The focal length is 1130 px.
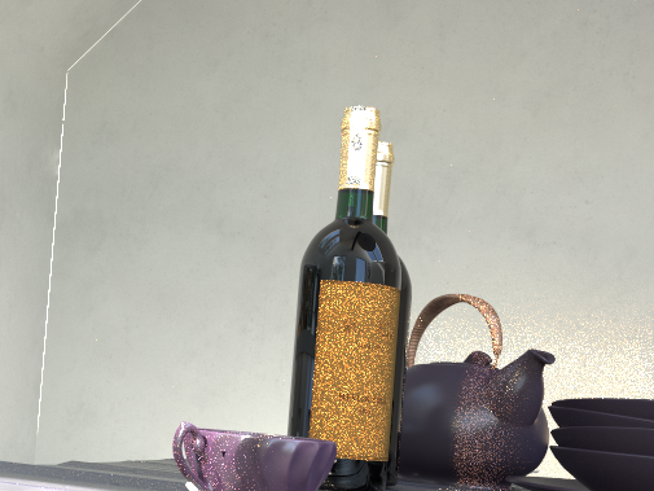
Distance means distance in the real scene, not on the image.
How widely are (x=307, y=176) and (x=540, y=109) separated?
967 mm

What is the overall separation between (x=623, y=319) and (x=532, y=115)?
2.89 ft

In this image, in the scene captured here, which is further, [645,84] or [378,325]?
[645,84]

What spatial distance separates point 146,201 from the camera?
5.11 metres

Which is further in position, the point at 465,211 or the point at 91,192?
the point at 91,192

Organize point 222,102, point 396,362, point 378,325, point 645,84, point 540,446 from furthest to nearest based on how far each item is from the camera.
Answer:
point 222,102 → point 645,84 → point 540,446 → point 396,362 → point 378,325

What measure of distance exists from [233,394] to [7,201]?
1277mm

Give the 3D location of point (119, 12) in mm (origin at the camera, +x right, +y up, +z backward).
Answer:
(-937, 1066, -5229)

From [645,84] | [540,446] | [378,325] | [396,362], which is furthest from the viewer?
[645,84]

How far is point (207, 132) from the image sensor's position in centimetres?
510

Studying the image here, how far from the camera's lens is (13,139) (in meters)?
4.79

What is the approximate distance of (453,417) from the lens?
1.29 meters

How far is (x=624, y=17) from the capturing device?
480 centimetres

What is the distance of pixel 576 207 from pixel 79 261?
2147 millimetres

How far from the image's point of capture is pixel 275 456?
56 cm

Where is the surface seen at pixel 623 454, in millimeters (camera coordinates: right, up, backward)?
(237, -171, -964)

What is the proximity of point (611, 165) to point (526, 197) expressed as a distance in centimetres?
33

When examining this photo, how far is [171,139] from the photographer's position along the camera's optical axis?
513 cm

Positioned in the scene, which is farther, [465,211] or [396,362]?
[465,211]

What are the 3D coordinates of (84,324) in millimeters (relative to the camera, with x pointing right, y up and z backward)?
(-1103, -355, -5085)

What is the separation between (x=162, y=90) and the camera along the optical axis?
518 cm

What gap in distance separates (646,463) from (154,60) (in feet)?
14.8

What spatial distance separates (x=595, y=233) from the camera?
4.68 meters
